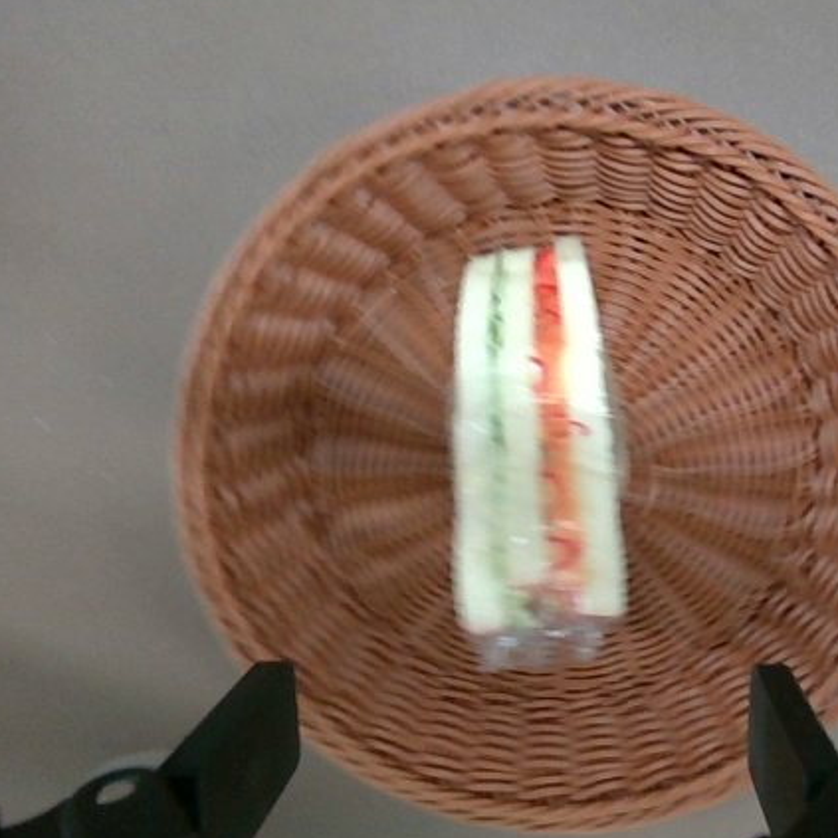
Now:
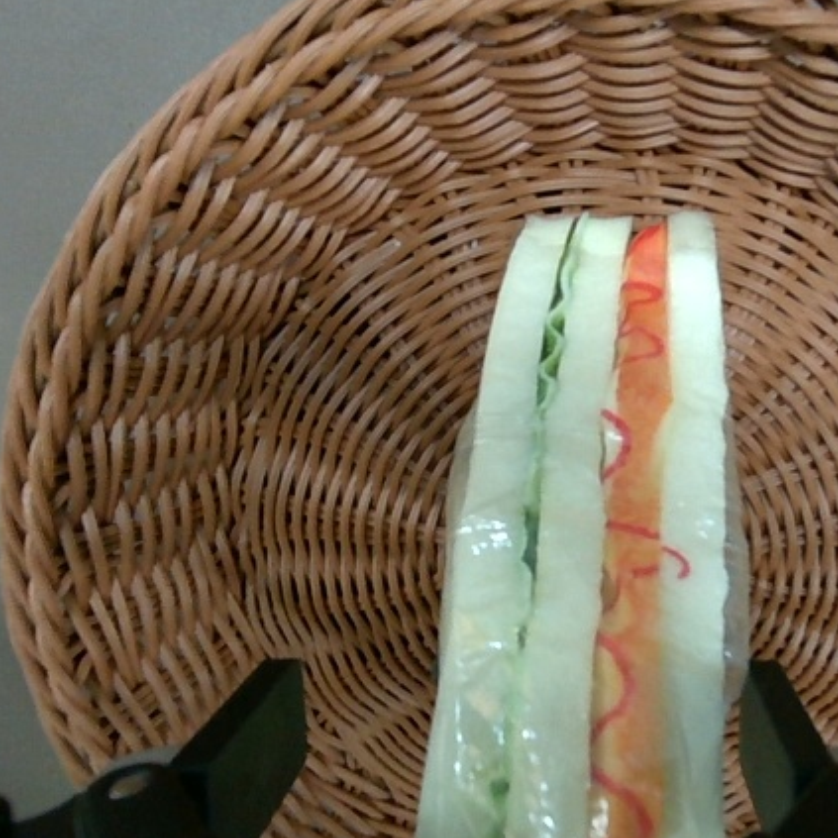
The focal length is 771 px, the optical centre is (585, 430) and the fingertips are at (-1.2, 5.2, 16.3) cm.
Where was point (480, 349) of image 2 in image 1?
[452, 341]
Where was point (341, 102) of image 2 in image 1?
[350, 210]
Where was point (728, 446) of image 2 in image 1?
[606, 366]
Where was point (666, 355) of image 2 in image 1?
[562, 321]
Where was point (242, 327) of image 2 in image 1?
[302, 359]
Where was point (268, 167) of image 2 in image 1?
[310, 255]
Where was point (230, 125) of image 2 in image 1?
[289, 234]
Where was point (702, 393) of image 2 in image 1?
[585, 338]
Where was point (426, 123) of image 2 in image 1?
[402, 215]
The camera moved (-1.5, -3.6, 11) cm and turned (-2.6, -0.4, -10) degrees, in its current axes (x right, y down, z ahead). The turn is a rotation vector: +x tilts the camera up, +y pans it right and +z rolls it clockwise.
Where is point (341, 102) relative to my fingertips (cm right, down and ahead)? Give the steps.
Match in image 1: (350, 210)
Lens distortion: small
Without the rotation = (350, 210) rotated by (2.6, 0.4, 10) degrees = (398, 135)
Parallax in x = 398 - 341 = 57 px
Pixels from centre = 398 - 585 = -187 px
Depth = (focal length × move right - pixels from centre × move ahead) / parallax = (771 × (-1.5) - (-187) × 11) / 57 = (-1156.5 - (-2057)) / 57 = 900.5 / 57 = 15.8 cm
Right of the camera = (x - centre x) × depth / focal length = (341 - 585) × 15.8 / 771 = -5.0 cm
Down from the camera = (y - centre y) × depth / focal length = (102 - 430) × 15.8 / 771 = -6.7 cm
Offset = (right, down, depth) - fingertips = (-5.0, -6.7, 15.8) - (-1.2, 5.2, 16.3) = (-3.8, -11.9, -0.5) cm
Would closing now pinch that exact spot? no
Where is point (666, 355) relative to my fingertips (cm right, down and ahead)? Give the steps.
Match in image 1: (562, 321)
Lens distortion: small
Without the rotation = (562, 321) rotated by (2.6, 0.4, 10) degrees = (590, 283)
Parallax in x = 590 - 666 = -76 px
Pixels from centre = 590 - 585 = 5 px
Depth = (focal length × move right - pixels from centre × move ahead) / parallax = (771 × (-1.5) - 5 × 11) / (-76) = (-1156.5 - 55) / (-76) = -1211.5 / (-76) = 15.9 cm
Right of the camera = (x - centre x) × depth / focal length = (666 - 585) × 15.9 / 771 = 1.7 cm
Down from the camera = (y - centre y) × depth / focal length = (355 - 430) × 15.9 / 771 = -1.5 cm
Offset = (right, down, depth) - fingertips = (1.7, -1.5, 15.9) - (-1.2, 5.2, 16.3) = (2.9, -6.7, -0.4) cm
Would closing now pinch that exact spot? no
